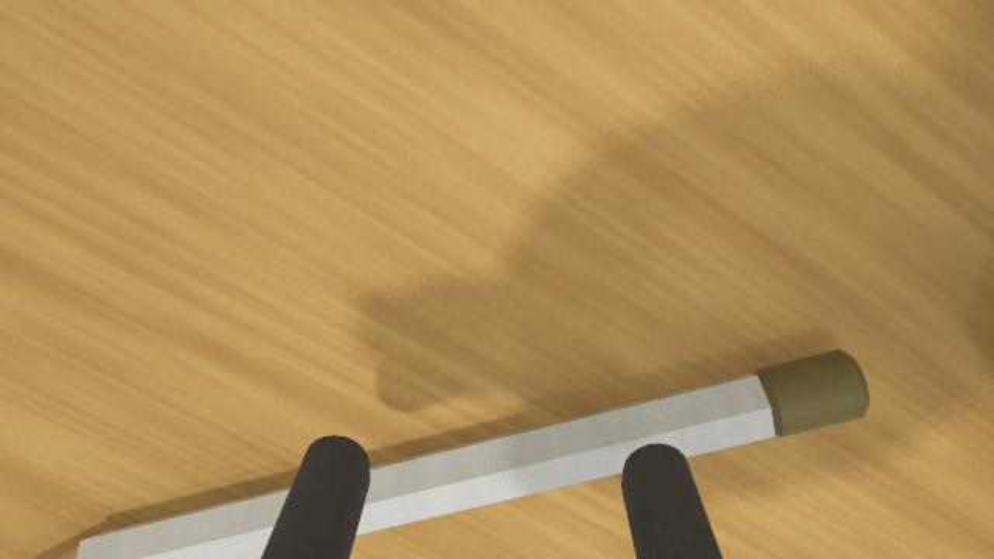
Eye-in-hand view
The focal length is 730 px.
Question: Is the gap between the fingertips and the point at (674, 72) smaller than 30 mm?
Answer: Nope.

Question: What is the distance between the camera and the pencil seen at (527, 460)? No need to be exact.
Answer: Around 98 mm.

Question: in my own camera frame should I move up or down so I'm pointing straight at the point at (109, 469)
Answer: Down.

